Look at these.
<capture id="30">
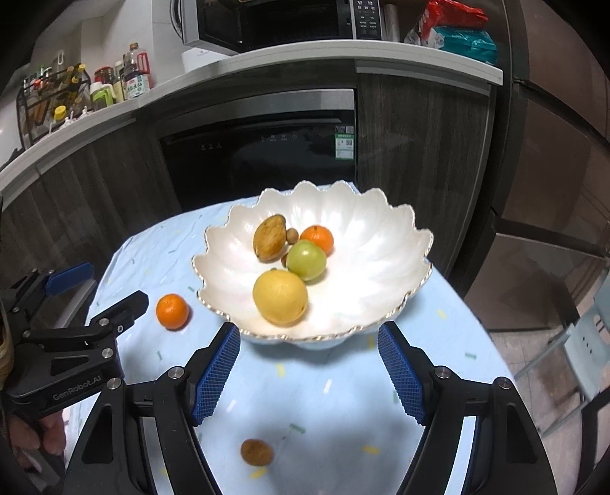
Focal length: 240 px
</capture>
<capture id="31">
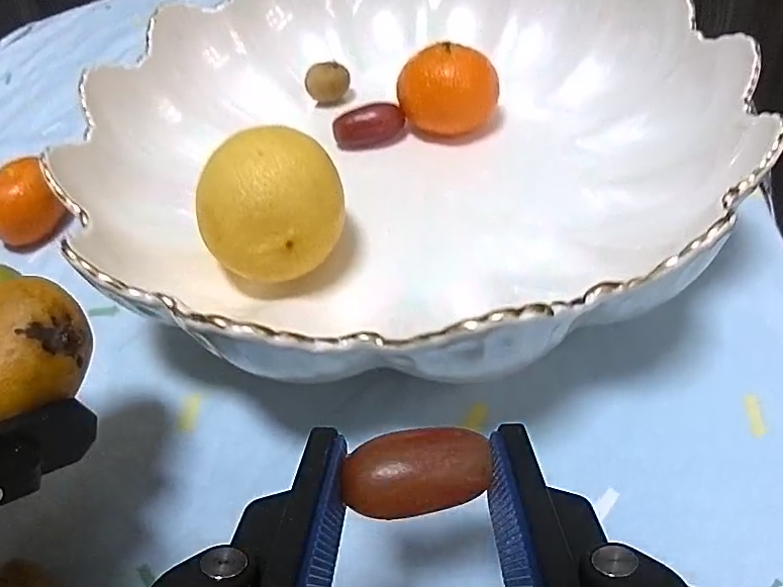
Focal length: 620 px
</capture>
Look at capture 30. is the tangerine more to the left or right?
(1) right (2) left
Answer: (2) left
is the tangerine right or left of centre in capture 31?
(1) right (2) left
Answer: (2) left
